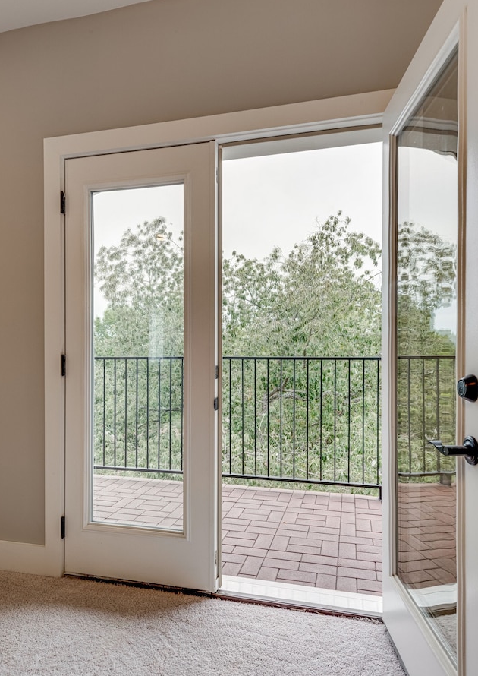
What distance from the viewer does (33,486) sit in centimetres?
227

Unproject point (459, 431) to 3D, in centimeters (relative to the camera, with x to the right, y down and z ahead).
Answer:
(55, 23, 110)

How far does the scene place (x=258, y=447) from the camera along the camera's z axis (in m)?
3.99

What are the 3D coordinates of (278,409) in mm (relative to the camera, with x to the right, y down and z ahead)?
(365, 663, 4099)

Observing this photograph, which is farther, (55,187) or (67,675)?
(55,187)

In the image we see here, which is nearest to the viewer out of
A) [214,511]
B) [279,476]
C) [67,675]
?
[67,675]

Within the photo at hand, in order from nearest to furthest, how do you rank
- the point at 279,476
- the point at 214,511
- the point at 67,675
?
1. the point at 67,675
2. the point at 214,511
3. the point at 279,476

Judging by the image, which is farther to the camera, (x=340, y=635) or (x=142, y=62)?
(x=142, y=62)

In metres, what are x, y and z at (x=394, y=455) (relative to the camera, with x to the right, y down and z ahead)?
(0.58, 0.44, 1.63)

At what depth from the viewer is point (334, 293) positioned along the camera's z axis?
4.24m

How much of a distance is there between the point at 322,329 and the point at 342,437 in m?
1.05

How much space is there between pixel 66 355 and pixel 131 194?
2.85 ft

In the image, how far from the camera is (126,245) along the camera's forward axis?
219cm

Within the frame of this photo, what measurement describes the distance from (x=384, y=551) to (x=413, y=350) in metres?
0.85

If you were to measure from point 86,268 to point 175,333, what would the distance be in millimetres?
570

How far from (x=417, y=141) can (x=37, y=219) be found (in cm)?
182

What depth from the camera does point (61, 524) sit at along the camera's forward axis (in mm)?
2209

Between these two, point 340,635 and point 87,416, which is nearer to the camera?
point 340,635

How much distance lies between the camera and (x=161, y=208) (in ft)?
6.99

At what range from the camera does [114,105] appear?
2166 millimetres

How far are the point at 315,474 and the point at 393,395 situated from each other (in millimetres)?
2536

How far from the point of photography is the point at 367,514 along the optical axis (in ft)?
10.4

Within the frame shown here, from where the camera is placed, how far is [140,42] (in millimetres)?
2133
